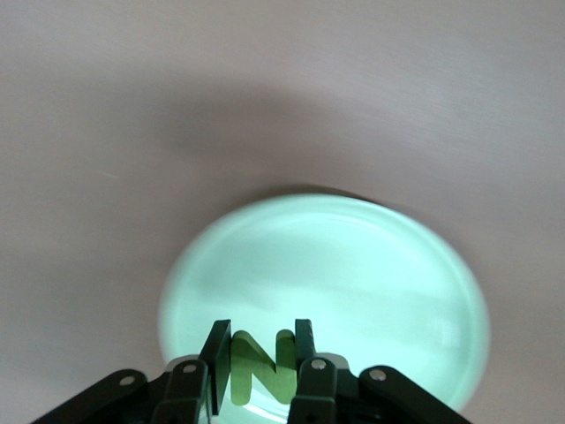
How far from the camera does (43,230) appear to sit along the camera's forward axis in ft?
0.79

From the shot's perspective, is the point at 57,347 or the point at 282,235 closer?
the point at 282,235

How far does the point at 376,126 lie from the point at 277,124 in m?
0.06

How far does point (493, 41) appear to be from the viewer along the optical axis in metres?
0.18

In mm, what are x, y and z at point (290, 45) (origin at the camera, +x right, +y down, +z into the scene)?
(4, -95, 193)

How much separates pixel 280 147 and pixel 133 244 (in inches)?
4.82

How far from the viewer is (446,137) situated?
19.9 centimetres

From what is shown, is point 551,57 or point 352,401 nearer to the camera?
point 352,401

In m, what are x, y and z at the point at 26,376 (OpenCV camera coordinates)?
(-0.214, 0.135, 0.281)

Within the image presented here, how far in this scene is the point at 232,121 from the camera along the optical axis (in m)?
0.21

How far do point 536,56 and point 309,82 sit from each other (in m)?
0.12

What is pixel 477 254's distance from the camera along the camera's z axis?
21.6 cm

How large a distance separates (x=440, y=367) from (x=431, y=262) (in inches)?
3.02

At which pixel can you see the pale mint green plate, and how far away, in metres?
[353, 274], 0.223 metres

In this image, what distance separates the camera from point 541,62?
18.4cm

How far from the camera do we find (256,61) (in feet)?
0.65

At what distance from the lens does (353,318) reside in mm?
232

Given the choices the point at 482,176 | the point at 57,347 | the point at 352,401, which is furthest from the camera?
the point at 57,347
